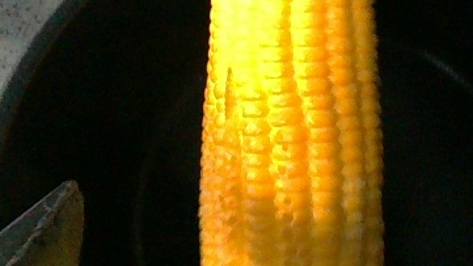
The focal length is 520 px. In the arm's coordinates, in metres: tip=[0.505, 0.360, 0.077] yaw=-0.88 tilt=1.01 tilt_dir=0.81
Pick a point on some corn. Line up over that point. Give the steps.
Corn: at (291, 214)
Where the gripper would land: (303, 224)
Offset right in the image ≈ -0.002 m
Offset up in the image ≈ 0.003 m
Image right, in the arm's axes = (cos(yaw), sin(yaw)) = (cos(-0.88), sin(-0.88)) = (0.637, -0.771)
Image up, in the arm's axes = (-sin(yaw), cos(yaw)) = (0.771, 0.637)
Move = offset right × image right + offset up × image up = -0.002 × (0.637, -0.771) + 0.003 × (0.771, 0.637) = (0.001, 0.003) m
Goal = tip + move = (0.505, 0.360) + (0.001, 0.003) = (0.506, 0.363) m
Length of the move = √(0.001² + 0.003²) = 0.003 m
Already lined up (within 0.02 m)? 0.003 < 0.02, so yes
